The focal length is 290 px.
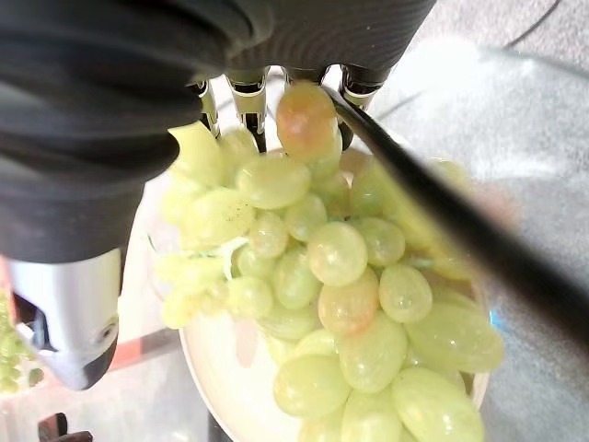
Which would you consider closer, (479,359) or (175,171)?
(479,359)

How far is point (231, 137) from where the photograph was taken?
4.57 inches

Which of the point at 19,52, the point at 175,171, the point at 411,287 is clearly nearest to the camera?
the point at 19,52

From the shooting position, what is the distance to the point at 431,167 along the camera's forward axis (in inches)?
2.36

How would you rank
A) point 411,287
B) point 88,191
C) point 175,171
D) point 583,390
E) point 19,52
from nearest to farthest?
point 19,52, point 88,191, point 411,287, point 175,171, point 583,390

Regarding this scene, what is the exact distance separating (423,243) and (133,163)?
0.09 m

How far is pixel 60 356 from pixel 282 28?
121 mm

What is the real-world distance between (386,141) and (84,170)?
0.07 meters

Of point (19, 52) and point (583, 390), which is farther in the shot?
point (583, 390)

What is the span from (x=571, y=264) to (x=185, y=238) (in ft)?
0.69

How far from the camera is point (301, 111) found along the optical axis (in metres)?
0.09

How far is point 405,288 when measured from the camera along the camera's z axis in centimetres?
8.9

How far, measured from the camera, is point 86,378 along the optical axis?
0.365ft

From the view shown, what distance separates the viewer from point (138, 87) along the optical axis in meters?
0.05

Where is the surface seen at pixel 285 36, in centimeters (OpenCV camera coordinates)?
(0.1, -4.5, 6.6)

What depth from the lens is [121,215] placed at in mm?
78

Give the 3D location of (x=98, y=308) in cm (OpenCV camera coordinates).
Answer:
(-5.9, 2.4, 9.5)

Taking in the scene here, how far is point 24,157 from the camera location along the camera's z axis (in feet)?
0.20

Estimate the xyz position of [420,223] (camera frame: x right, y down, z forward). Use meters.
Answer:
(0.046, -0.004, 0.096)

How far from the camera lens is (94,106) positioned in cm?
5.5

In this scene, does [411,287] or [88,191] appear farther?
[411,287]

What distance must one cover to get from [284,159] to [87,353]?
97mm
